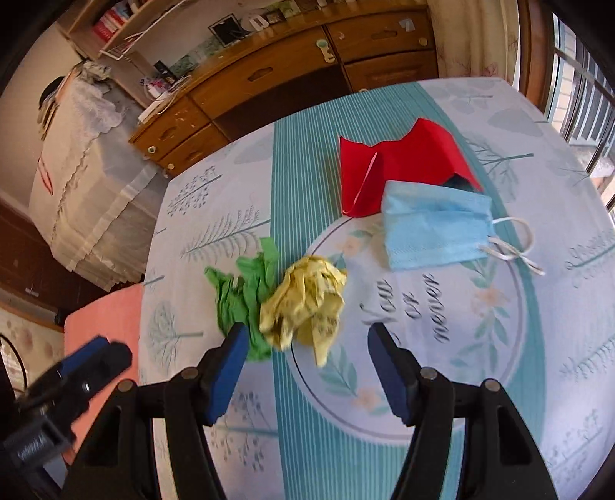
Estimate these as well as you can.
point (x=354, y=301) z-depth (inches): 7
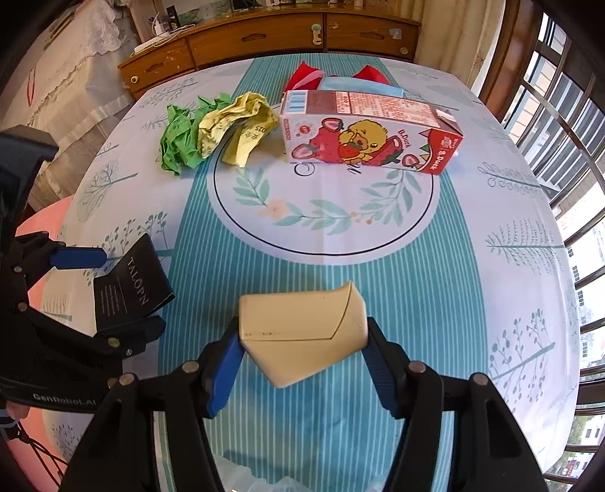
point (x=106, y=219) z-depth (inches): 7
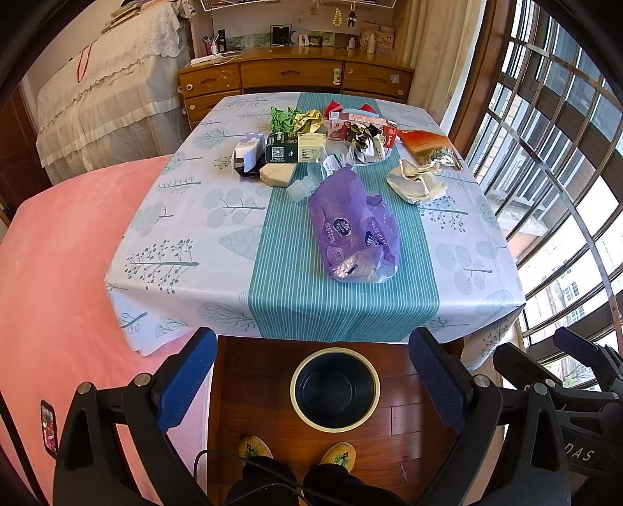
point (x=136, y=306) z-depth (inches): 12
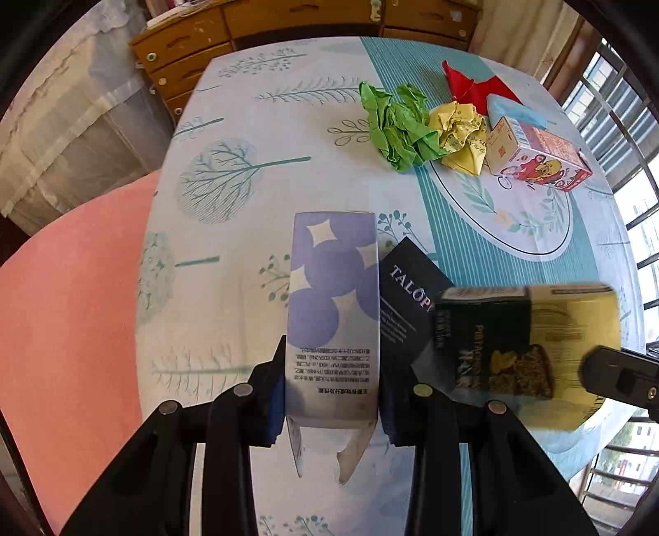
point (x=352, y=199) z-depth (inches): 7
